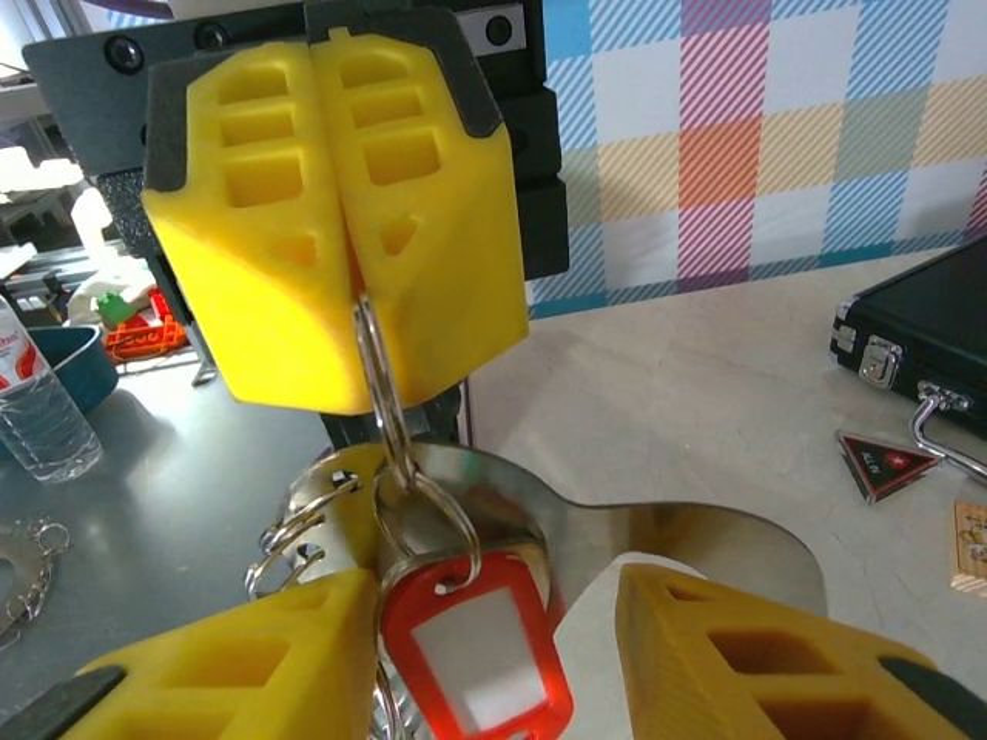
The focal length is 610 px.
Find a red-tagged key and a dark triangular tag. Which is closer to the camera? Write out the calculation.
Red-tagged key: pixel (474, 655), depth: about 9.4 cm
Dark triangular tag: pixel (882, 469), depth: about 42.0 cm
Depths: 9.4 < 42.0
Closer: red-tagged key
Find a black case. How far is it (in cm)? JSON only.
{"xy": [913, 330], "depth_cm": 45.0}
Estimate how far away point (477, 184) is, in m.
0.078
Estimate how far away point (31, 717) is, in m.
0.057
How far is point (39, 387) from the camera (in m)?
0.529
